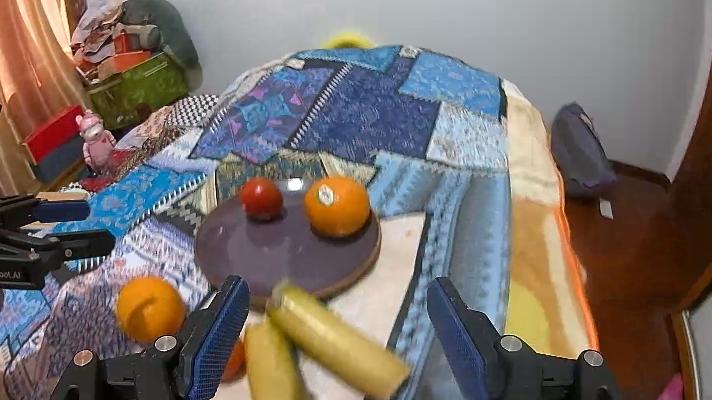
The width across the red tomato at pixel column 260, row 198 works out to 0.04 metres.
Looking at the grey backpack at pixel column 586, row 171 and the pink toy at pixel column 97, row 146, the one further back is the grey backpack.
